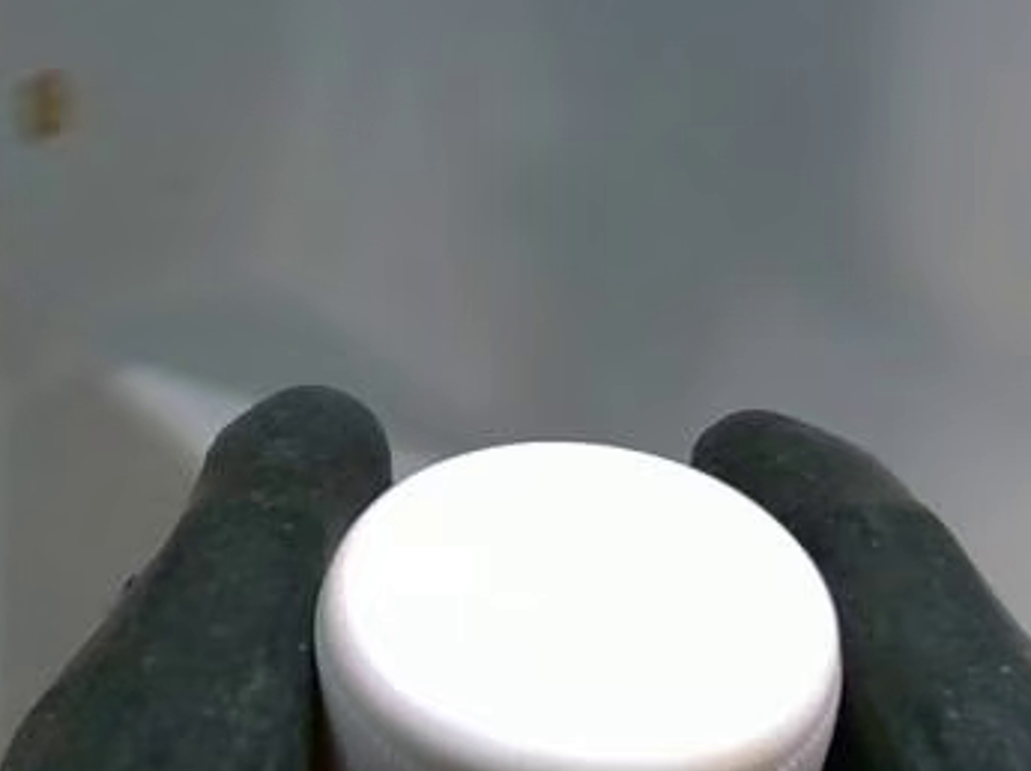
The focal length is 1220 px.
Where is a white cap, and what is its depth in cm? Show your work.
Location: (578, 649)
Opposite edges: (329, 731), (839, 692)
Size in the image = √((839 − 329)² + (731 − 692)²) = 511 px
True size ≈ 2.6 cm
Distance = focal length × true size ÷ size in the image = 1220 × 2.6 ÷ 511 = 6.2 cm
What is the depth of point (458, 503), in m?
0.071
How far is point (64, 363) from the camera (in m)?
0.288
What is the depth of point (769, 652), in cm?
6.2
